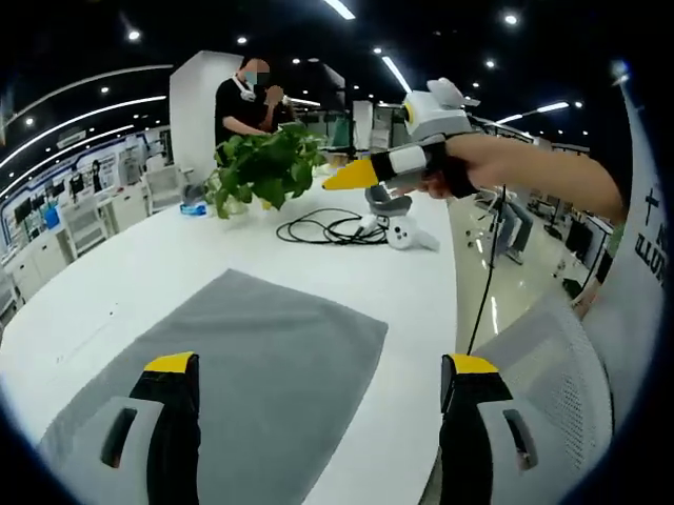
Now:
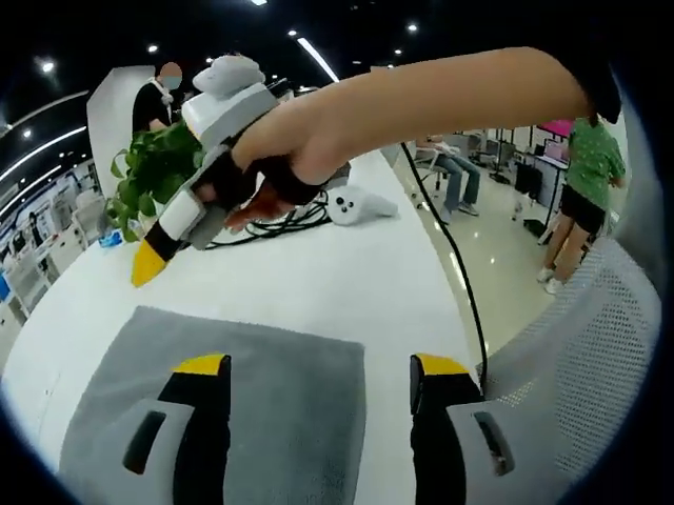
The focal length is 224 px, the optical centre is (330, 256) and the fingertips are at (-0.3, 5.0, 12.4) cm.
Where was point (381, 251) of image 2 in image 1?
[418, 274]
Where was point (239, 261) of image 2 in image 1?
[314, 255]
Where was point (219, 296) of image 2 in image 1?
[297, 276]
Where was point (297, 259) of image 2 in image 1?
[358, 264]
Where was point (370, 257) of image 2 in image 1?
[409, 276]
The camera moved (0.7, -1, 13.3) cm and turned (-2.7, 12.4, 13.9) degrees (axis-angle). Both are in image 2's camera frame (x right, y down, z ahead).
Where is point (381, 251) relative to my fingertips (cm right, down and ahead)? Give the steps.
Match in image 1: (418, 274)
Lens distortion: too large to triangulate
Estimated depth: about 33.6 cm
Right of the camera: about 7.9 cm
Down from the camera: about -0.7 cm
Offset = (right, down, depth) - fingertips = (7.9, -0.7, 33.6) - (-0.3, 5.0, 12.4) = (8.2, -5.7, 21.2) cm
Between the fingers? no
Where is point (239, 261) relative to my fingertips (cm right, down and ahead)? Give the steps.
Match in image 1: (314, 255)
Lens distortion: too large to triangulate
Estimated depth: about 34.2 cm
Right of the camera: about -14.7 cm
Down from the camera: about 0.8 cm
Offset = (right, down, depth) - fingertips = (-14.7, 0.8, 34.2) - (-0.3, 5.0, 12.4) = (-14.4, -4.2, 21.8) cm
Between the fingers? no
